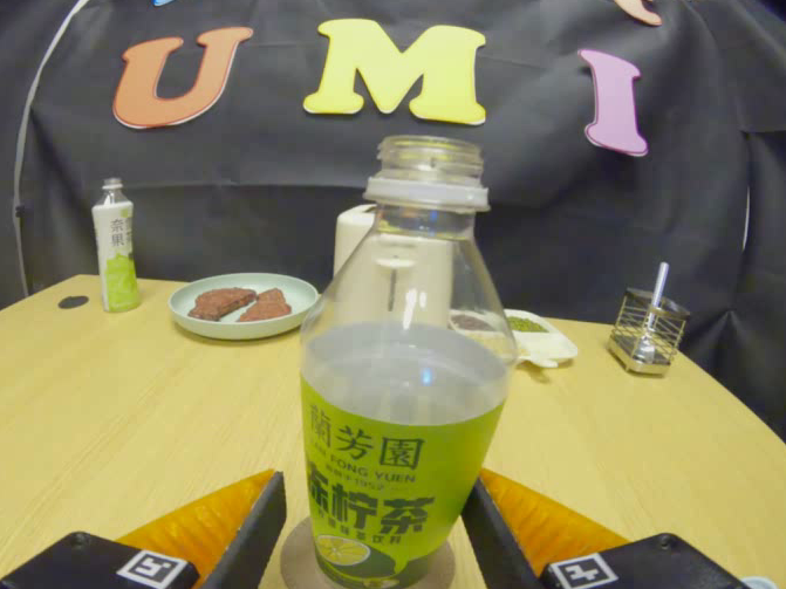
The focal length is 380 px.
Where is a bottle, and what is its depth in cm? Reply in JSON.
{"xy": [410, 348], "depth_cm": 9.3}
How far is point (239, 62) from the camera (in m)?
0.527
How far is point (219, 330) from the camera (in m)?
0.409
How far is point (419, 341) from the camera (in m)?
0.094
